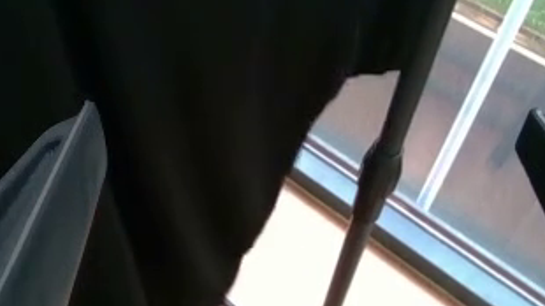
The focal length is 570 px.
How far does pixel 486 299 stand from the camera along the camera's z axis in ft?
4.057

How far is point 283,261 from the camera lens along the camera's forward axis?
1.257 meters

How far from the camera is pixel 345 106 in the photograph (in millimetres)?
1419

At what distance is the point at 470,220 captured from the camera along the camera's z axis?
1.369 metres

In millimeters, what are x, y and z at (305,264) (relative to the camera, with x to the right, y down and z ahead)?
(75, 248, 1254)

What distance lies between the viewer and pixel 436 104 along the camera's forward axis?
4.088ft

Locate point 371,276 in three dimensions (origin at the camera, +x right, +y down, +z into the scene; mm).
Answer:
(223, 275, 1249)

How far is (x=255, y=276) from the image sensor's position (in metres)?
1.231

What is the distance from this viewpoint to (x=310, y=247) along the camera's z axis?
1.282 meters

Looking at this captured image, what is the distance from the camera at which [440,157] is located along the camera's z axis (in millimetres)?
1325

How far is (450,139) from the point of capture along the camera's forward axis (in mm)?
1279
